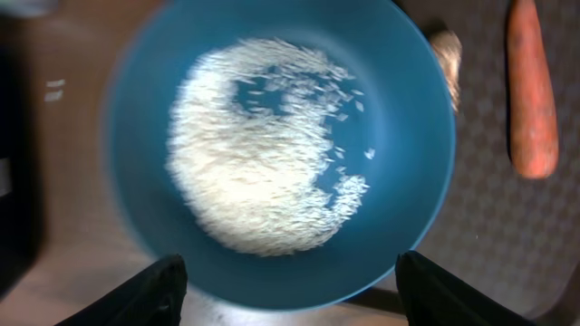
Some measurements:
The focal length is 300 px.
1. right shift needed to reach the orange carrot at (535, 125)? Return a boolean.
true
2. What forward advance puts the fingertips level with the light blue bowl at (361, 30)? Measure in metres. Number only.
0.129
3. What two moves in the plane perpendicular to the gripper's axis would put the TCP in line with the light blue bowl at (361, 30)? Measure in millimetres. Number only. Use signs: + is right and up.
+43, +67
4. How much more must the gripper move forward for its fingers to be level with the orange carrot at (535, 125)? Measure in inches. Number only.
5.2
